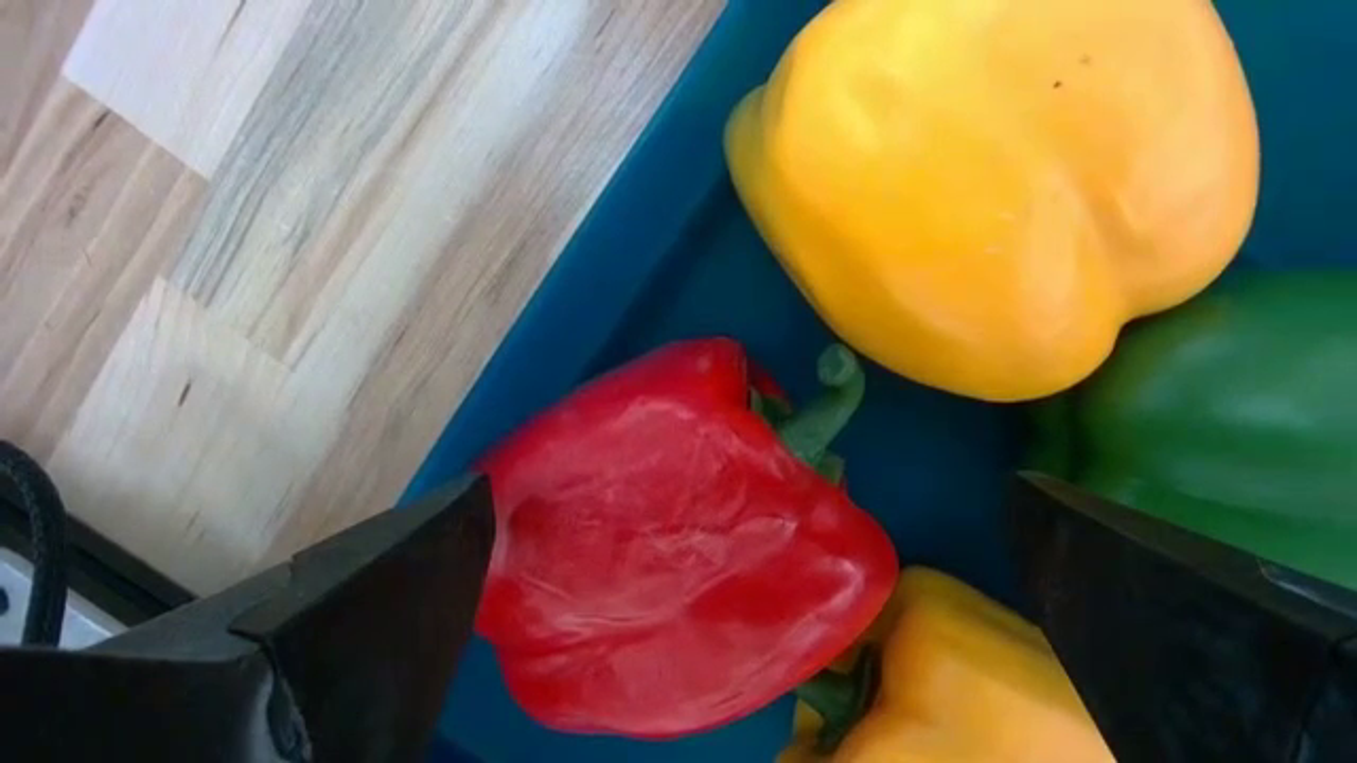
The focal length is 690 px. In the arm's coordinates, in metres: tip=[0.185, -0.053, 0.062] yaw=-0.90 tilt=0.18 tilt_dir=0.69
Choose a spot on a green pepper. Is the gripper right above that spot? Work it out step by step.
Green pepper: at (1203, 433)
Where the gripper would land: (744, 491)
Gap right in the picture: about 0.078 m
Gap up in the picture: about 0.010 m
Picture right, in the arm's axes = (cos(yaw), sin(yaw)) = (cos(-0.90), sin(-0.90)) = (0.622, -0.783)
Picture up, in the arm's axes = (-sin(yaw), cos(yaw)) = (0.783, 0.622)
Move = gap right * picture right + gap up * picture up = 0.078 * (0.622, -0.783) + 0.010 * (0.783, 0.622) = (0.056, -0.055) m
Target = tip + move = (0.185, -0.053) + (0.056, -0.055) = (0.241, -0.108) m
Length of the move = sqrt(0.056^2 + (-0.055)^2) = 0.078 m
Lined up (within 0.02 m)? 0.078 >= 0.02, so no
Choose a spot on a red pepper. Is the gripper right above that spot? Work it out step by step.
Red pepper: at (694, 569)
Where the gripper would land: (744, 491)
Gap right in the picture: about -0.008 m
Gap up in the picture: about -0.014 m
Picture right, in the arm's axes = (cos(yaw), sin(yaw)) = (cos(-0.90), sin(-0.90)) = (0.622, -0.783)
Picture up, in the arm's axes = (-sin(yaw), cos(yaw)) = (0.783, 0.622)
Move = gap right * picture right + gap up * picture up = -0.008 * (0.622, -0.783) + (-0.014) * (0.783, 0.622) = (-0.016, -0.002) m
Target = tip + move = (0.185, -0.053) + (-0.016, -0.002) = (0.169, -0.055) m
Length of the move = sqrt((-0.016)^2 + (-0.002)^2) = 0.016 m
Lined up (within 0.02 m)? 0.016 < 0.02, so yes
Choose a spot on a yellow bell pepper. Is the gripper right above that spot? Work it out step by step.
Yellow bell pepper: at (991, 149)
Where the gripper would land: (744, 491)
Gap right in the picture: about 0.035 m
Gap up in the picture: about 0.055 m
Picture right, in the arm's axes = (cos(yaw), sin(yaw)) = (cos(-0.90), sin(-0.90)) = (0.622, -0.783)
Picture up, in the arm's axes = (-sin(yaw), cos(yaw)) = (0.783, 0.622)
Move = gap right * picture right + gap up * picture up = 0.035 * (0.622, -0.783) + 0.055 * (0.783, 0.622) = (0.065, 0.007) m
Target = tip + move = (0.185, -0.053) + (0.065, 0.007) = (0.250, -0.046) m
Length of the move = sqrt(0.065^2 + 0.007^2) = 0.065 m
Lined up (within 0.02 m)? 0.065 >= 0.02, so no
